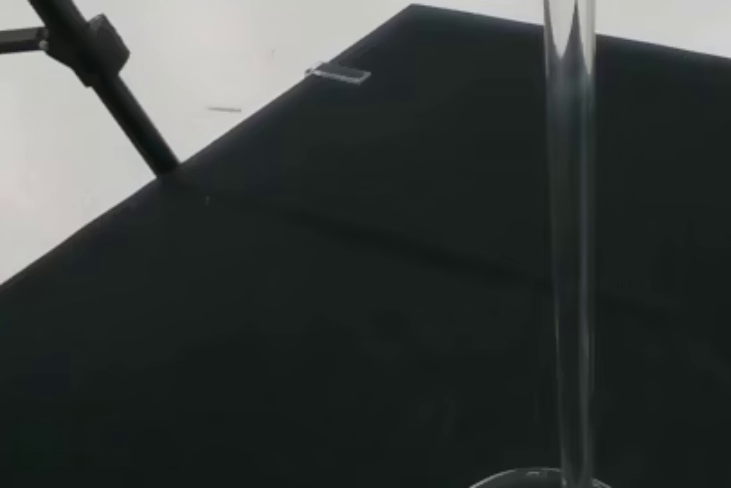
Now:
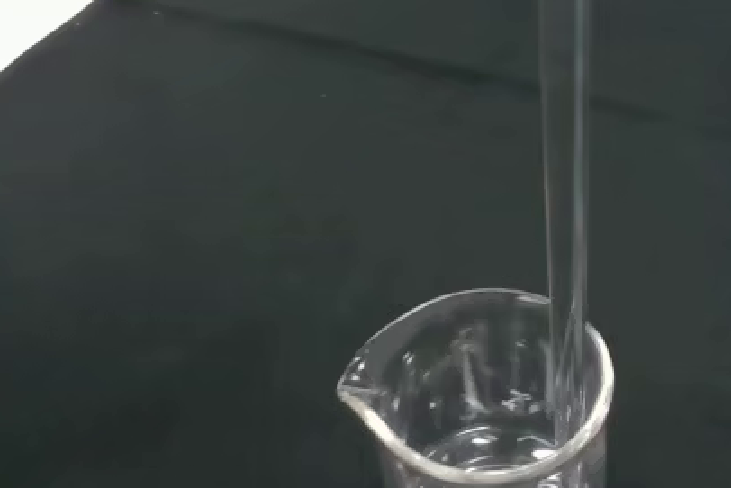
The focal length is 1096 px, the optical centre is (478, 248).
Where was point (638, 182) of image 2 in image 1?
[651, 377]
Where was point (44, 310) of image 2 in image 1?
[100, 470]
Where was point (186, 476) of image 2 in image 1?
out of view
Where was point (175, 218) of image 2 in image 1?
[223, 389]
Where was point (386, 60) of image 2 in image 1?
[418, 252]
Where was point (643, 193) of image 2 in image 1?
[656, 387]
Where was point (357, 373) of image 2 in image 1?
out of view
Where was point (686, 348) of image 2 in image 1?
out of view
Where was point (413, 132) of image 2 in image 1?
[443, 319]
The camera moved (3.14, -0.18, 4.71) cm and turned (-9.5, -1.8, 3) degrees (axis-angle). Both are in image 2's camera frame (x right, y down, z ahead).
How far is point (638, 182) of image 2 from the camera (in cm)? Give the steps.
Same point in image 1: (651, 377)
Lens distortion: small
Corrected for the turn = (651, 377) rotated by (9.5, 1.8, -3) degrees = (687, 185)
Parallax in x = 687 − 638 = 49 px
Pixels from centre = 687 − 478 = 209 px
Depth = (focal length × move right − pixels from centre × move ahead) / parallax = (1096 × 3.14 − 209 × 4.71) / 49 = (3441.44 − 984.39) / 49 = 2457.05 / 49 = 50.1 cm
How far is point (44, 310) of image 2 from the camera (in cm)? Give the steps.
Same point in image 1: (100, 470)
Lens distortion: small
Corrected for the turn = (100, 470) rotated by (9.5, 1.8, -3) degrees = (153, 302)
Parallax in x = 153 − 44 = 109 px
Pixels from centre = 153 − 478 = -325 px
Depth = (focal length × move right − pixels from centre × move ahead) / parallax = (1096 × 3.14 − (-325) × 4.71) / 109 = (3441.44 − (-1530.75)) / 109 = 4972.19 / 109 = 45.6 cm
